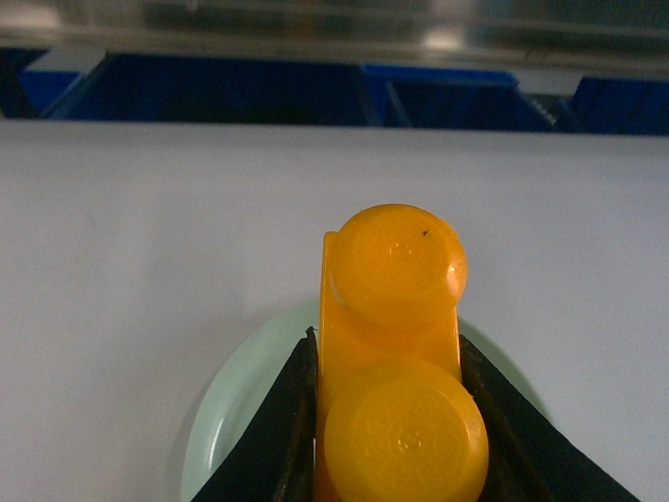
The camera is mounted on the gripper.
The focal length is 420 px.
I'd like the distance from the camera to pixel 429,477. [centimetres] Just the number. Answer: 6.4
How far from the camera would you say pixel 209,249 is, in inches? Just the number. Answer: 11.2
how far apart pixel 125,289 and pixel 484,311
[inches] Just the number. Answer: 9.1
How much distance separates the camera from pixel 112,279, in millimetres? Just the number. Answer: 263
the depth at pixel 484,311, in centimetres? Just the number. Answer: 28.2
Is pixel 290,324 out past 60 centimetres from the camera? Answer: No.
